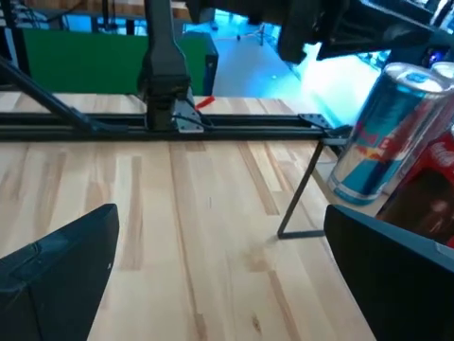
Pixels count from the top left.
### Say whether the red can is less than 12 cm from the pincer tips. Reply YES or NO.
NO.

